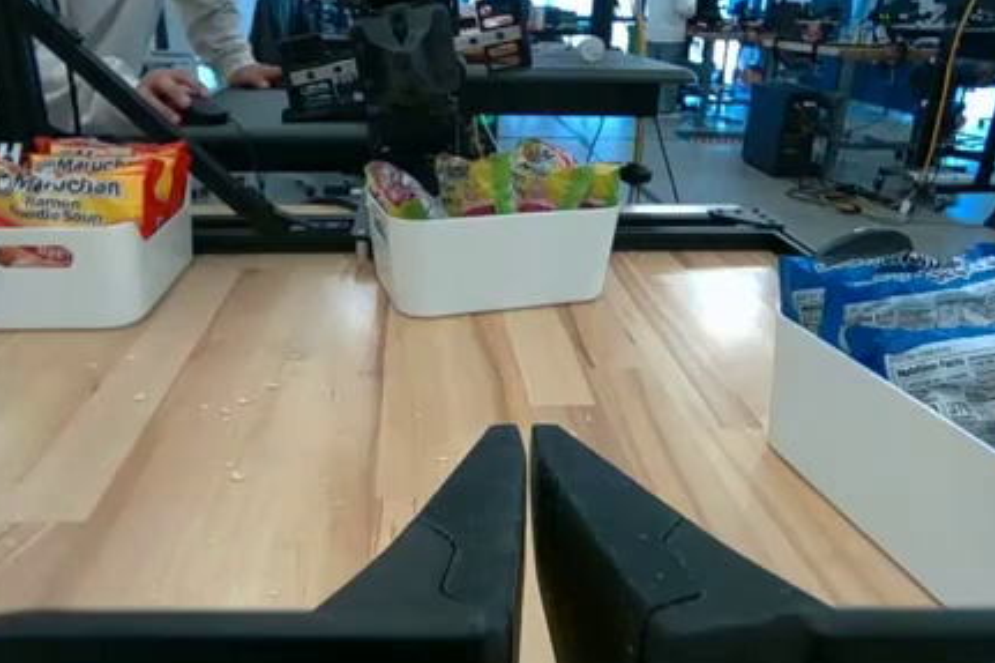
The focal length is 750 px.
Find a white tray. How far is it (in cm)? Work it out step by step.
Position in the image: (495, 262)
Endpoints: (488, 309), (492, 215)
Size in the image = √((492 − 488)² + (309 − 215)²) = 94 px
Actual size ≈ 7.8 cm
Distance from the camera = focal length × actual size ÷ size in the image = 750 × 7.8 ÷ 94 = 62.2 cm
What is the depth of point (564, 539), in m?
0.08
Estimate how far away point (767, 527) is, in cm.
36.4
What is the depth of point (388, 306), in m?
0.61
